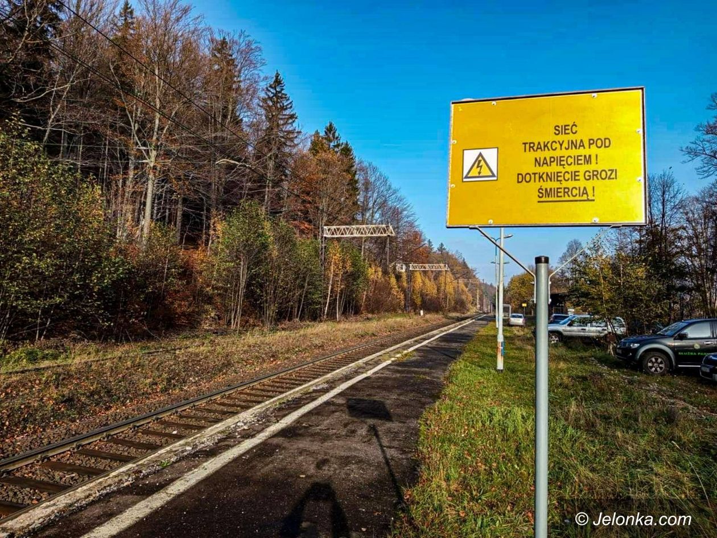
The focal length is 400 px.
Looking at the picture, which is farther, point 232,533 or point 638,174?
point 232,533

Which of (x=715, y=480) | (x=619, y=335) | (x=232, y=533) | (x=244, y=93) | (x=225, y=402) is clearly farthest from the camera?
(x=244, y=93)

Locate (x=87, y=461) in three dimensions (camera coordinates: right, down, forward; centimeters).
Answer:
(-356, 254, 531)

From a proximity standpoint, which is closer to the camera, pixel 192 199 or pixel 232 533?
pixel 232 533

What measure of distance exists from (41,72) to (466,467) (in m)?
26.7

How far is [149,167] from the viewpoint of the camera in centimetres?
2328

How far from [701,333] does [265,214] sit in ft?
68.2

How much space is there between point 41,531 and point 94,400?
4.95m

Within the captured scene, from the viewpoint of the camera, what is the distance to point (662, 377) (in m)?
12.8

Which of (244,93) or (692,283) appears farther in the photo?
(244,93)

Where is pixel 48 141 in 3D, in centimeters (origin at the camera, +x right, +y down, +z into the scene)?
(-1813, -746, 2361)

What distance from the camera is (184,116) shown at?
25.1 m

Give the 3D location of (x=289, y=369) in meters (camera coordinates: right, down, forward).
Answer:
(-2.09, 3.03, 12.20)

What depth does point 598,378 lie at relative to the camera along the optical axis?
1135 cm

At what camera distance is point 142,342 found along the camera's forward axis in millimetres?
15969

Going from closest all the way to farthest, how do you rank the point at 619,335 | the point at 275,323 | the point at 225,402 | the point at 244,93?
the point at 225,402 → the point at 619,335 → the point at 275,323 → the point at 244,93

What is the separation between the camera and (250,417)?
7.40 metres

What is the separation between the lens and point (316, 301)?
107ft

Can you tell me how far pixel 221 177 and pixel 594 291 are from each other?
27606mm

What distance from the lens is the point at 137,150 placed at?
24.6m

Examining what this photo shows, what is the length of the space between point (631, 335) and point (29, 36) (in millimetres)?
29810

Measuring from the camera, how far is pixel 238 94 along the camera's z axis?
104ft

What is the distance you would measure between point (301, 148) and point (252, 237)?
81.0 ft
